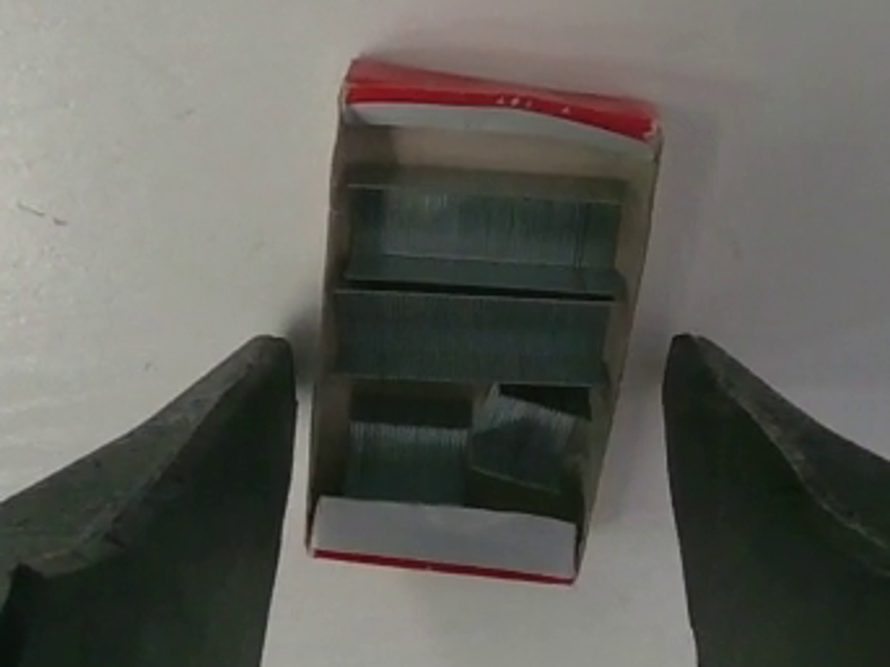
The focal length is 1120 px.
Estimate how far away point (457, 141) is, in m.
0.136
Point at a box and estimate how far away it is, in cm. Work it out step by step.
Position in the image: (491, 182)
Edges: (324, 305), (627, 349)
Size in the image = √((627 - 324)² + (349 - 305)²) = 306 px
Physical size ≈ 3.9 cm
Distance = focal length × physical size / size in the image = 1120 × 3.9 / 306 = 14.3 cm
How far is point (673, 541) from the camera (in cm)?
16.6
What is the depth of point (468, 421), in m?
0.147
